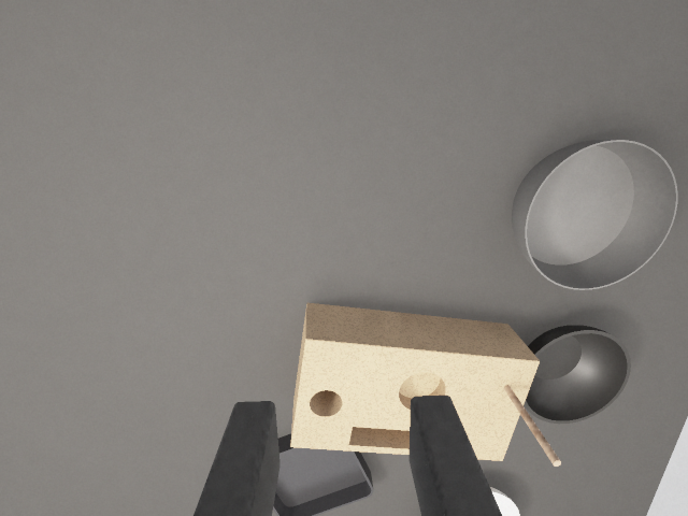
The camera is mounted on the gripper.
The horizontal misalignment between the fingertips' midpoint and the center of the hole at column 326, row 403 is 5.2 inches.
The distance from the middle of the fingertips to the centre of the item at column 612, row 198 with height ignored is 7.4 inches.
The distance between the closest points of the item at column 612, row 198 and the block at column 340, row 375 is 2.2 inches.
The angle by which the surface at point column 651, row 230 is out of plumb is 6°.
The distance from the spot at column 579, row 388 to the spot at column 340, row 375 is 8.9 inches.
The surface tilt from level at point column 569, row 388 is 47°.
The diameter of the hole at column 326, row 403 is 1.0 inches.
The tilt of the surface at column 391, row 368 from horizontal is 0°.
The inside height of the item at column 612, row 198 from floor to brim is 1.3 inches.
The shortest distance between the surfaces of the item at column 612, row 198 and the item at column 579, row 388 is 1.5 inches.
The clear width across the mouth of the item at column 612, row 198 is 4.1 inches.
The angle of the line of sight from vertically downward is 21°.
